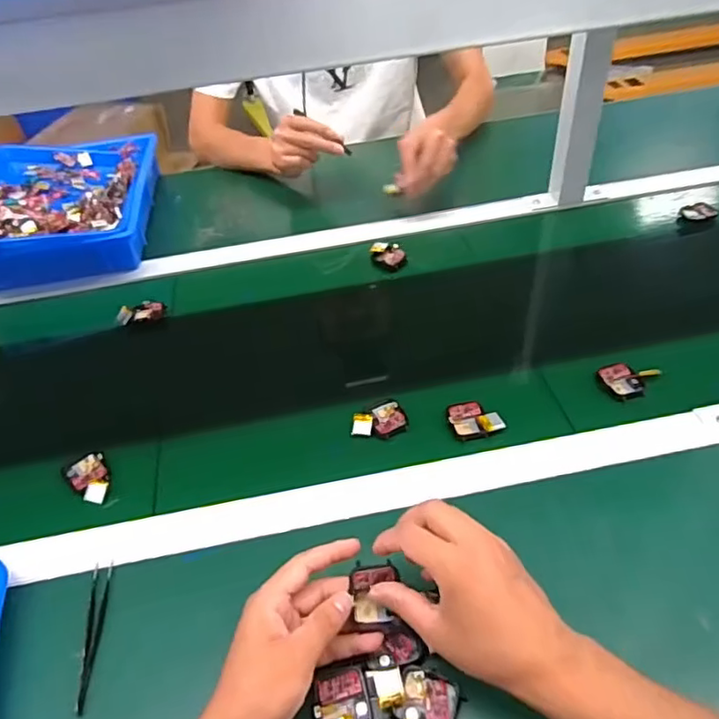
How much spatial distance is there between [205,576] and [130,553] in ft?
0.229

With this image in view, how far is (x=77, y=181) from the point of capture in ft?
3.070

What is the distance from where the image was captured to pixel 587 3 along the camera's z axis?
31.9 centimetres

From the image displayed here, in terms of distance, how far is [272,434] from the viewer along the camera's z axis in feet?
1.962

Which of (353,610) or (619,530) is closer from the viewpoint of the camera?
(353,610)

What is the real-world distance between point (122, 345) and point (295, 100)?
24.75 inches

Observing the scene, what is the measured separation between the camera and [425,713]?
0.401m

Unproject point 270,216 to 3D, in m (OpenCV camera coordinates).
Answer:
(-0.143, -0.231, 0.952)

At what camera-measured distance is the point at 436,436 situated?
1.899ft

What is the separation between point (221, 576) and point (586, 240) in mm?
719

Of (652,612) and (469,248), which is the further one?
(469,248)

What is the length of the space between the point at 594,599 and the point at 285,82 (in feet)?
3.062

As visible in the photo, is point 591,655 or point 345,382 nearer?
point 591,655

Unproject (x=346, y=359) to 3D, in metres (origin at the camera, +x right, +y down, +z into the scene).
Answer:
(-0.028, -0.001, 1.268)

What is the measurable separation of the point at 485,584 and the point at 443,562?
2.8 centimetres

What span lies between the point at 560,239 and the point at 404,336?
1.528ft

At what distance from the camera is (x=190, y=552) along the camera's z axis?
510 millimetres

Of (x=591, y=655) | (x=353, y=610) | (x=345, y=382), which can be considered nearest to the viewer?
(x=591, y=655)

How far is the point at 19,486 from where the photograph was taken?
1.003 metres

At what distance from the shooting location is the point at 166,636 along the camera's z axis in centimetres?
47.2

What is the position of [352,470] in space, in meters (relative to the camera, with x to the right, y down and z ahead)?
(-0.007, 0.110, 0.580)

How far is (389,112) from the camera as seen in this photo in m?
1.079

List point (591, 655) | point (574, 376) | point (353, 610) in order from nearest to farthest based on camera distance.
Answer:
point (591, 655) → point (353, 610) → point (574, 376)
